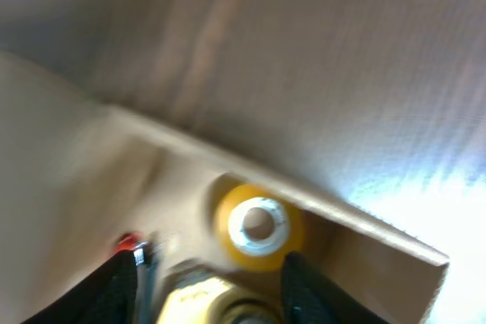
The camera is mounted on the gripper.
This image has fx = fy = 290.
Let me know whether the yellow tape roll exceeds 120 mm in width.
no

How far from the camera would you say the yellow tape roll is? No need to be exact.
Around 195 mm.

